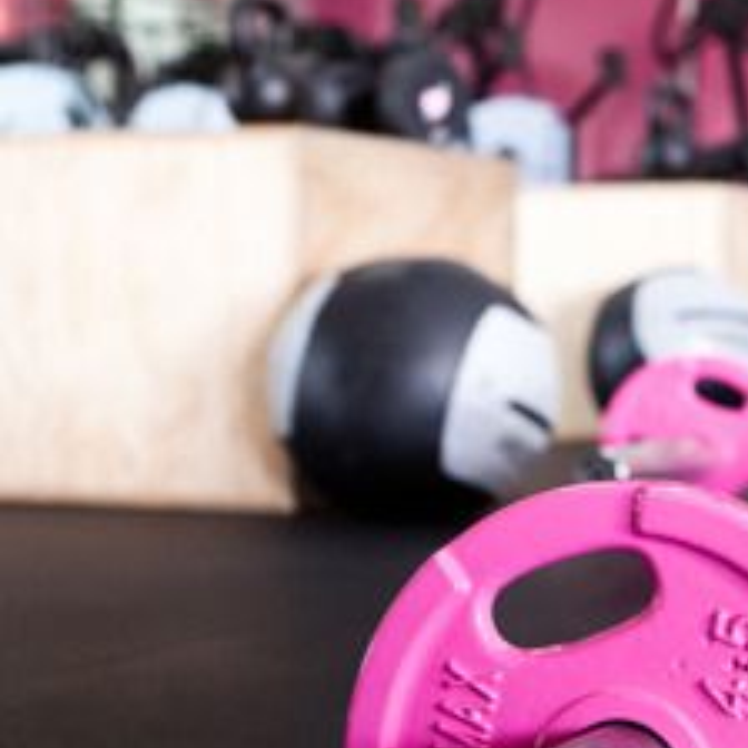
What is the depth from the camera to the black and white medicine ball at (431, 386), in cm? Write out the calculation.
Edge pixels: (266, 386), (560, 386)
Physical size parallel to the image plane ≈ 31.4 cm
Size in pixels = 560 - 266 = 294 px
Focal length ≈ 1880 px
Depth = focal length * physical size / size in pixels = 1880 * 31.4 / 294 = 200.8 cm
